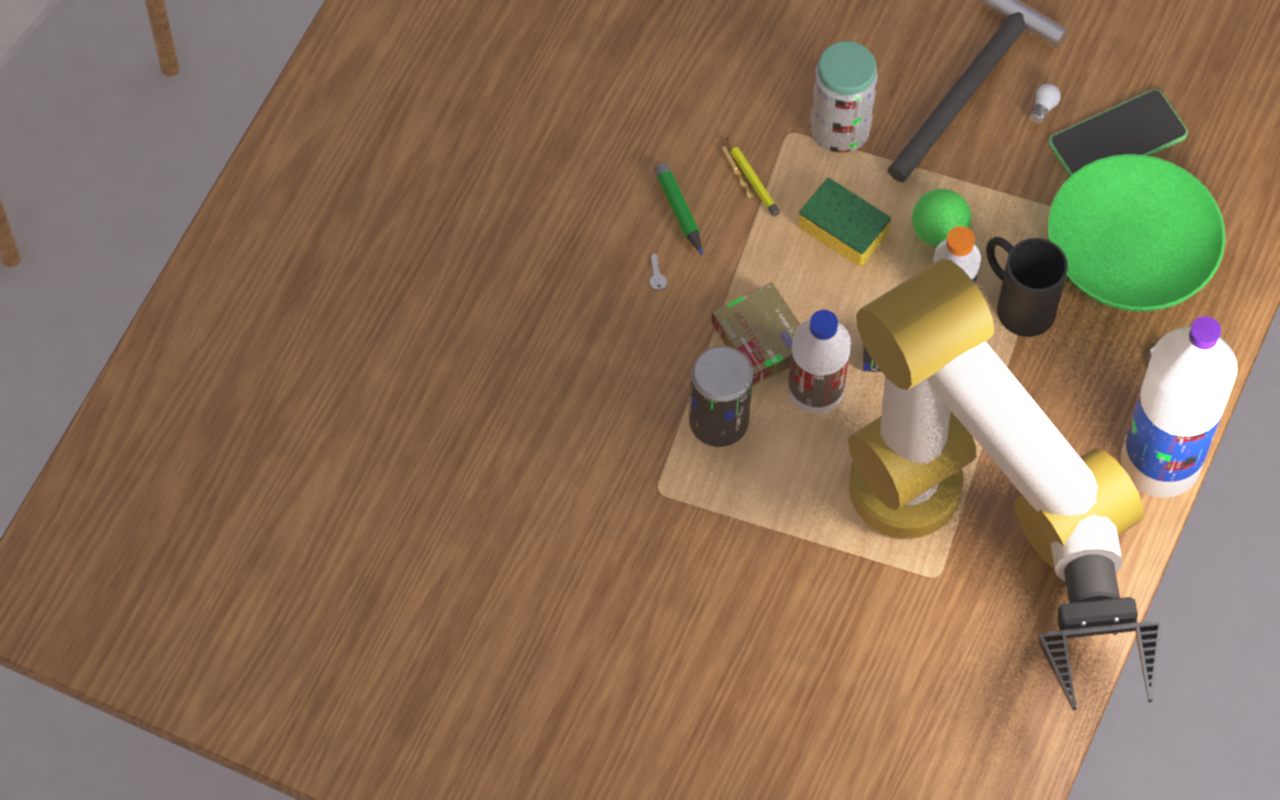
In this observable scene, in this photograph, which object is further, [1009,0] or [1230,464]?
[1230,464]

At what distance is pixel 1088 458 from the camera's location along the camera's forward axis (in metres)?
3.521

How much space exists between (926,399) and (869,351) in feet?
0.280

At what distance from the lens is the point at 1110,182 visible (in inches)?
147.57

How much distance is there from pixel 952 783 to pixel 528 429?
605 millimetres

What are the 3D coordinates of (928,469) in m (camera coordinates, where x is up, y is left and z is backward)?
(-0.073, -0.301, -3.476)

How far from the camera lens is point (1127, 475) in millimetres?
3499

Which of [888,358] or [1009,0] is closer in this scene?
[888,358]

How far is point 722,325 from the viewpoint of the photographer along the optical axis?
366.0cm

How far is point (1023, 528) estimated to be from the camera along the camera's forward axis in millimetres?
3556

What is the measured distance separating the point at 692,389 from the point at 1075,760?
1.839 feet

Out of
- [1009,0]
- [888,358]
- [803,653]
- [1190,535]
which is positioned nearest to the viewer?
[888,358]

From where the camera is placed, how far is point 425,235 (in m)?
3.743

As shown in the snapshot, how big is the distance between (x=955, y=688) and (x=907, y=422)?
0.308m

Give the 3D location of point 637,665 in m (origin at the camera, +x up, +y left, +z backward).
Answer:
(-0.281, 0.003, -3.516)

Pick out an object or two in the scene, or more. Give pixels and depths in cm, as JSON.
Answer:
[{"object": "hammer", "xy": [976, 76], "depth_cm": 381.0}]

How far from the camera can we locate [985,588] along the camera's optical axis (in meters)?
3.558

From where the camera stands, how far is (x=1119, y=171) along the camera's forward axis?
3.744 meters
